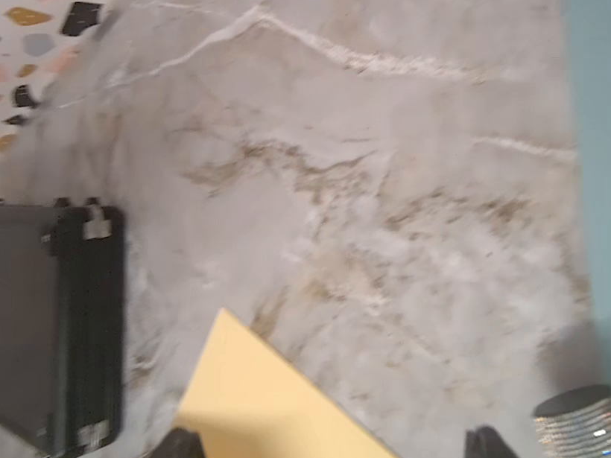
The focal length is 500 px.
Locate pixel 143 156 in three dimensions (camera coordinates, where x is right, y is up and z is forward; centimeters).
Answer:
(-15.0, 6.6, 47.5)

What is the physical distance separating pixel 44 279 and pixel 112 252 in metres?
0.06

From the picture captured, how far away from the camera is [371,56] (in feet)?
1.02

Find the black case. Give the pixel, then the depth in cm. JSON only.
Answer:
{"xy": [31, 328], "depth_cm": 48.6}

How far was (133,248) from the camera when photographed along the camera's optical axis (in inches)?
19.32

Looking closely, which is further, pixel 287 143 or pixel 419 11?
pixel 287 143

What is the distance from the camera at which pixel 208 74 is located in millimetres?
413

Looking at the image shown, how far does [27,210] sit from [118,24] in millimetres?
189

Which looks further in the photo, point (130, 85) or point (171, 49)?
point (130, 85)

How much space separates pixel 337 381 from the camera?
34.3cm

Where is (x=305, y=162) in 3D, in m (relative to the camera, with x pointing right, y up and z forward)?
(0.001, 0.045, 0.350)

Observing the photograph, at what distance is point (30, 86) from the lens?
617mm

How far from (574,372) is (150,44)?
416 millimetres

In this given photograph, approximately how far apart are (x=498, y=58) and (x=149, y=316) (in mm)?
364

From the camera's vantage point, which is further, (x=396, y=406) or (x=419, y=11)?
(x=396, y=406)

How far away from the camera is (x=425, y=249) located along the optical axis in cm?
29.6

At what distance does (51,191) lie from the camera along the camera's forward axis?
0.59 meters

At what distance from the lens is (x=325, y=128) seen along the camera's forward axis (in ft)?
1.11
